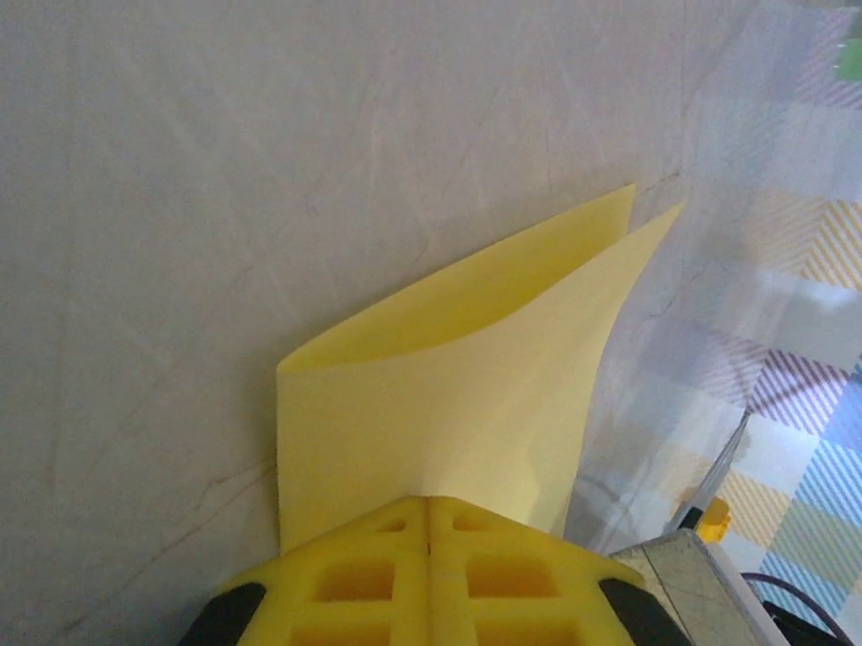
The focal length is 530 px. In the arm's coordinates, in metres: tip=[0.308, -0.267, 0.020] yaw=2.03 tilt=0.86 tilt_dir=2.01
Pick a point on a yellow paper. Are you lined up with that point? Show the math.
Yellow paper: pixel (453, 389)
Going straight down, the gripper lands at: (414, 516)
Offset right in the picture ≈ 0.008 m
Offset up in the picture ≈ 0.024 m
Picture right, in the arm's axes = (cos(yaw), sin(yaw)) = (cos(2.03), sin(2.03)) = (-0.443, 0.896)
Picture up, in the arm's axes = (-sin(yaw), cos(yaw)) = (-0.896, -0.443)
Move = offset right × picture right + offset up × picture up = 0.008 × (-0.443, 0.896) + 0.024 × (-0.896, -0.443) = (-0.025, -0.003) m
Goal = tip + move = (0.308, -0.267) + (-0.025, -0.003) = (0.283, -0.270) m
Distance to move = √((-0.025)² + (-0.003)²) = 0.025 m
Lined up (within 0.02 m)? 0.025 ≥ 0.02, so no
